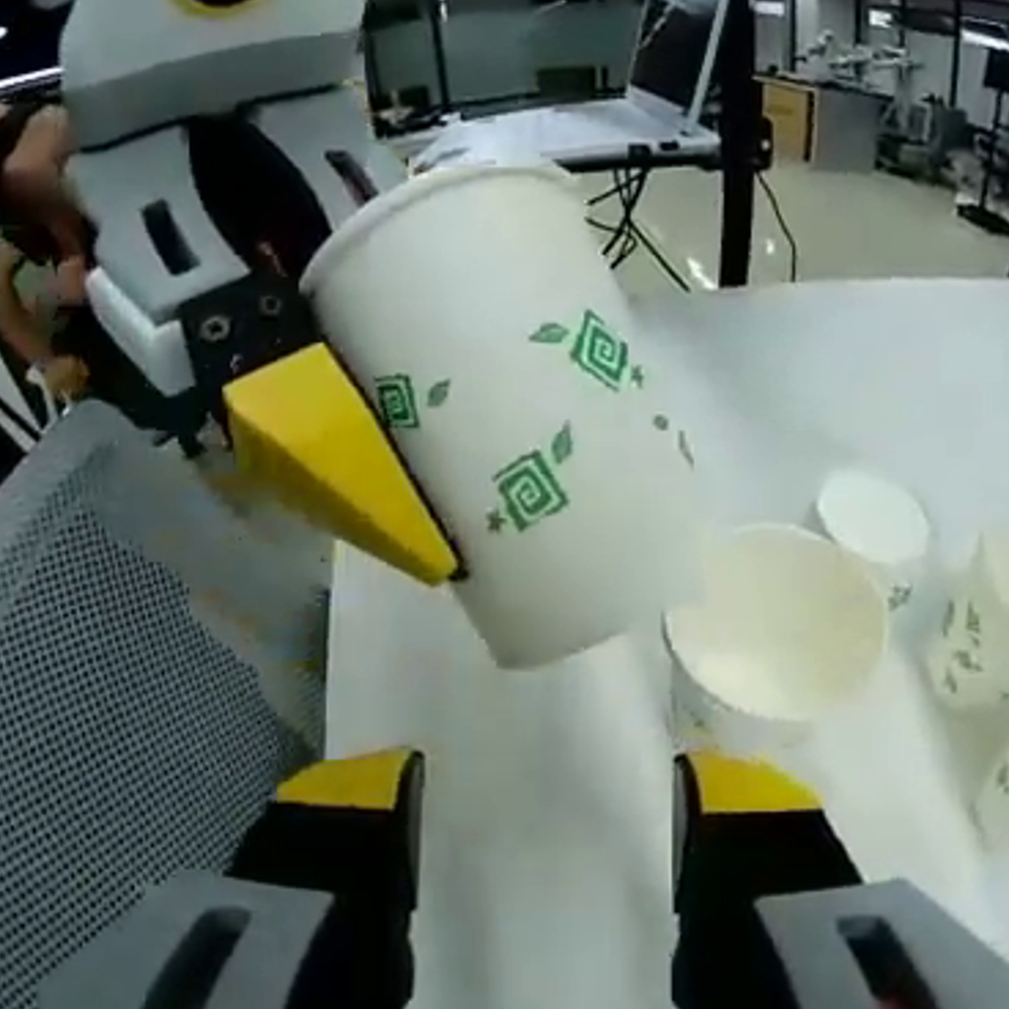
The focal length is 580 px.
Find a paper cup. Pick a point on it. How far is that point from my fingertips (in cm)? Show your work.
Where the fingertips would meet: at (590, 708), depth: about 12.8 cm
Paper cup: at (514, 412), depth: about 8.7 cm
Ahead = object depth - fingertip depth = 8.7 - 12.8 = -4.1 cm
Right of the fingertips: about -1.6 cm
Down from the fingertips: about -6.5 cm
Total distance = sqrt(ahead^2 + right^2 + down^2) = sqrt((-4.1)^2 + (-1.6)^2 + (-6.5)^2) = 7.8 cm
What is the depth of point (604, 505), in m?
0.09
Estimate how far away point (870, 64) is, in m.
3.32
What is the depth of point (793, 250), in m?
2.27
